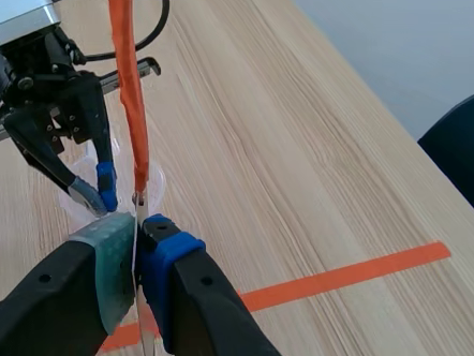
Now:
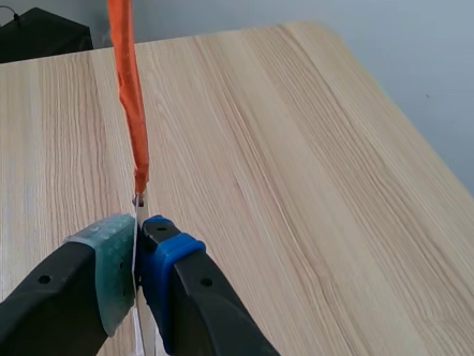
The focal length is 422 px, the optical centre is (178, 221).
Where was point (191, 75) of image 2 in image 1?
[142, 3]
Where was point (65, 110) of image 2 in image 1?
hidden
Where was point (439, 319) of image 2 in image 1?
[332, 164]
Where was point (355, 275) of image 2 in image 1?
[270, 137]
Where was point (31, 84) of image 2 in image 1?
hidden
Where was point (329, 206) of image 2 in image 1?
[253, 93]
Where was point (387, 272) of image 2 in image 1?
[295, 136]
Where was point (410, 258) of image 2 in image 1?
[314, 126]
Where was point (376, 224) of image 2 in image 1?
[289, 104]
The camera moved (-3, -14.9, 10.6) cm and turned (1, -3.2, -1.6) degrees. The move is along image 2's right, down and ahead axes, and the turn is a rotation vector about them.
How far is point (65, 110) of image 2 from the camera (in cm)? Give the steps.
Match in image 1: hidden, so can't triangulate
Depth ≈ 58.2 cm
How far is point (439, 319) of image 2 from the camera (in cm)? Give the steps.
Match in image 1: (332, 164)
Lens distortion: small
Without the rotation = (332, 164) rotated by (-1, 3.2, 1.6) degrees = (360, 175)
Parallax in y = 175 − 319 = -144 px
Pixels from centre = 175 − 221 = -46 px
Depth = (focal length × move down − pixels from centre × move ahead) ÷ parallax = (422 × (-14.9) − (-46) × 10.6) ÷ (-144) = (-6287.8 − (-487.6)) ÷ (-144) = -5800.2 ÷ (-144) = 40.3 cm
